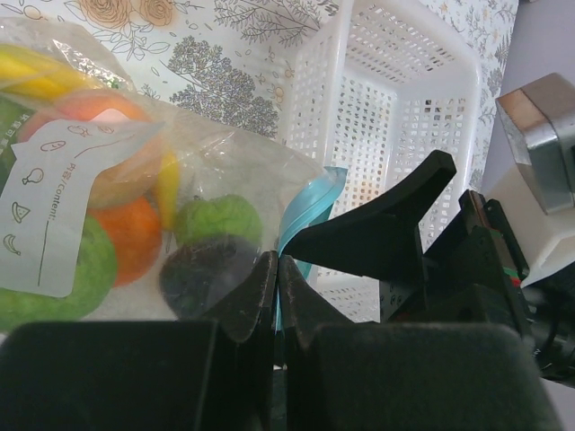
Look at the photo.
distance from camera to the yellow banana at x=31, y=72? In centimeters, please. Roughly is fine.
About 23cm

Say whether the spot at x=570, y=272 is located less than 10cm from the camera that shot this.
No

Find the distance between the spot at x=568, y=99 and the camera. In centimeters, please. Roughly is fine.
About 12cm

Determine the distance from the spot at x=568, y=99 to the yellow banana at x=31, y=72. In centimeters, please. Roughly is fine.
About 29cm

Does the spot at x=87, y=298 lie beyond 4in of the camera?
Yes

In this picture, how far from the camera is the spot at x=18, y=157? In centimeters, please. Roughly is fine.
About 18cm

